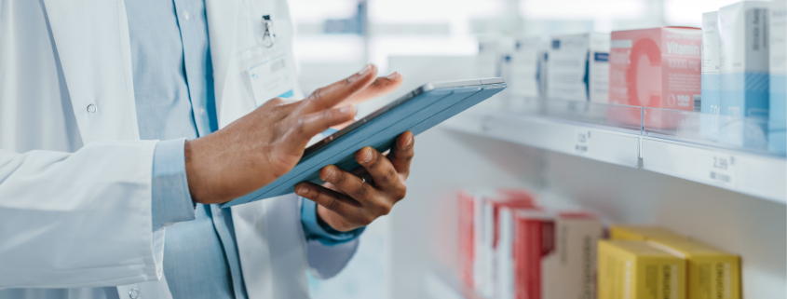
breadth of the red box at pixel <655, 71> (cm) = 11
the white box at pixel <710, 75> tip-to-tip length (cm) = 11
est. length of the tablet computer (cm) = 25
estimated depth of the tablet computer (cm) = 54
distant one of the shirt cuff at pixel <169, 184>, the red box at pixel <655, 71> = red box
